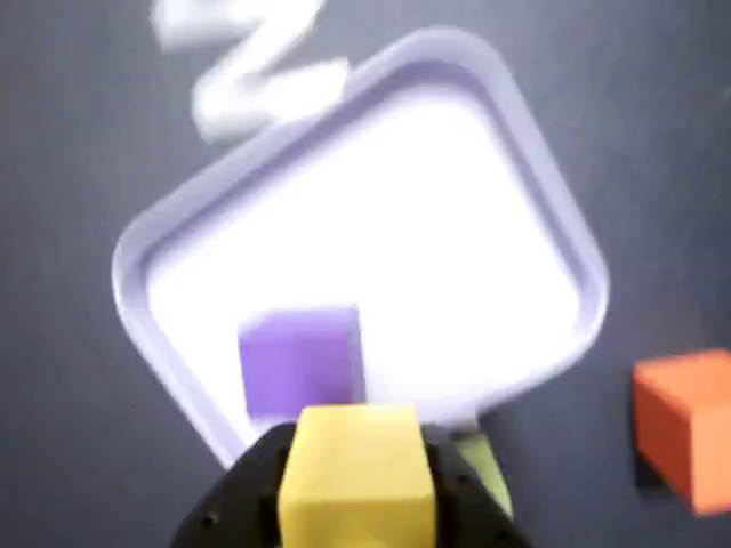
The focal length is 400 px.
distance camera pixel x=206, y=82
around 5 in
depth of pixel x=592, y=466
around 5 in
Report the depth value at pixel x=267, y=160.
around 5 in
